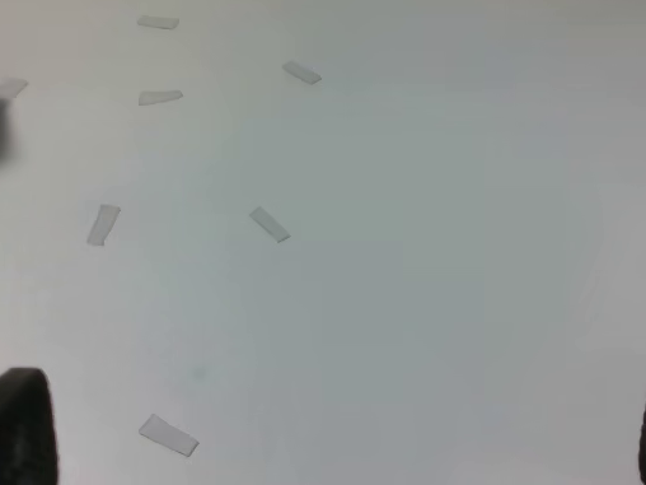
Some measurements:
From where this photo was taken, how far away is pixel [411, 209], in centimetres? 48.9 centimetres, roughly.
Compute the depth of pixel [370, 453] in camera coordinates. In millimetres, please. Looks like 381 millimetres.
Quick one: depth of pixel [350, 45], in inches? It's roughly 23.8 inches from the lens.
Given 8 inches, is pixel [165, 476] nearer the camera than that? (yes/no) No.
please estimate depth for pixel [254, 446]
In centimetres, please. 38.5 centimetres from the camera.
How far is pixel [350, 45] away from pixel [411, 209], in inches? I get 7.1 inches.
